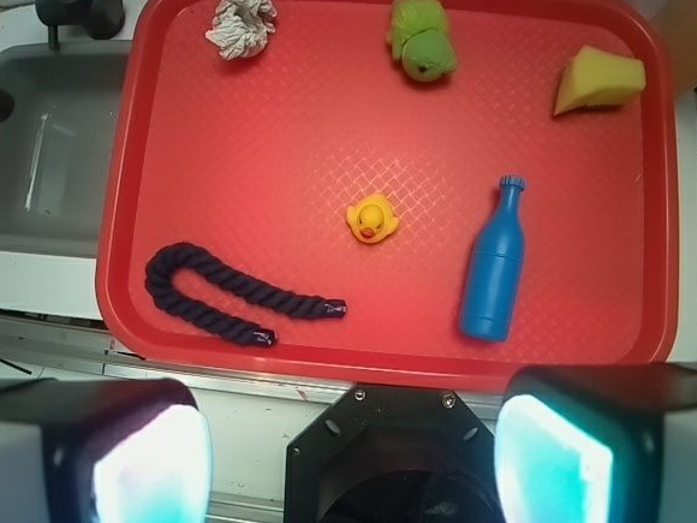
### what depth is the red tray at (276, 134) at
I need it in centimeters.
28.9 centimeters

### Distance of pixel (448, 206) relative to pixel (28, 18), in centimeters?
40.8 centimeters

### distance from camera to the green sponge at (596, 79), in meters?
0.269 meters

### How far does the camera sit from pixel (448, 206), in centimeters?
28.4 centimeters

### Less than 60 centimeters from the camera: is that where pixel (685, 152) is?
yes

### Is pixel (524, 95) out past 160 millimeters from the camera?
yes

